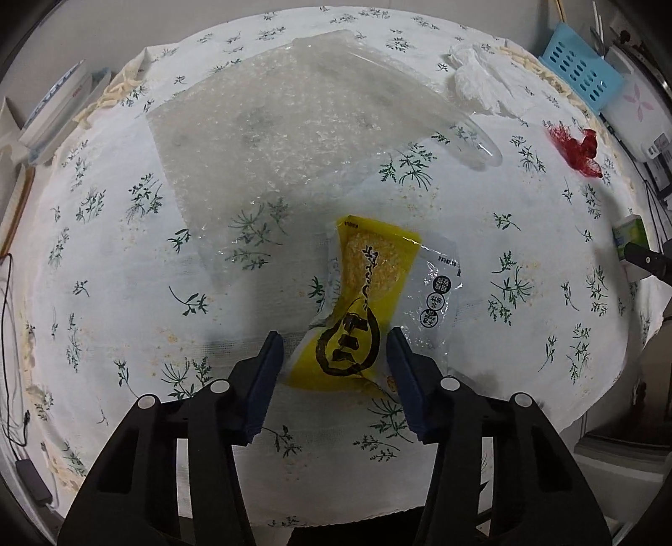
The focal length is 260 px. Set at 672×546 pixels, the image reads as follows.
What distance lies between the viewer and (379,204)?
145 millimetres

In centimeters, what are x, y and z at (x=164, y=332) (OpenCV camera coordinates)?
(-9.9, 3.3, 12.5)

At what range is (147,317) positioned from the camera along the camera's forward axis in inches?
4.99

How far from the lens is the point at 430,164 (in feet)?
0.50

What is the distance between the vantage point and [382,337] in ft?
0.39

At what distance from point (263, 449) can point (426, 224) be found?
15.6cm

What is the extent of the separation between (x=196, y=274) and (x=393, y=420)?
0.441 ft

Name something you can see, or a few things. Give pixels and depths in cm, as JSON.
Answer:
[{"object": "floral tablecloth", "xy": [125, 269], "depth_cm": 13.3}, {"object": "yellow wrapper", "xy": [365, 306], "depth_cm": 11.7}]

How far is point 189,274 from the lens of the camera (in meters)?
0.13

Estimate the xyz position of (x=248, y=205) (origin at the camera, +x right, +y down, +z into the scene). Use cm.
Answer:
(-5.1, -4.2, 14.3)

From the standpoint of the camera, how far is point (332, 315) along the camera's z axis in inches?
4.65

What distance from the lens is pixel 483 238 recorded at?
0.14m

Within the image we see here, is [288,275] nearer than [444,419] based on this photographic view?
No

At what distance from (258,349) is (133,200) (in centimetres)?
14.8

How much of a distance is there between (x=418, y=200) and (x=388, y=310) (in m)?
0.07

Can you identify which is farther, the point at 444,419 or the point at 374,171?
the point at 374,171

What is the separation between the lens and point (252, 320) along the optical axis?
0.422 feet
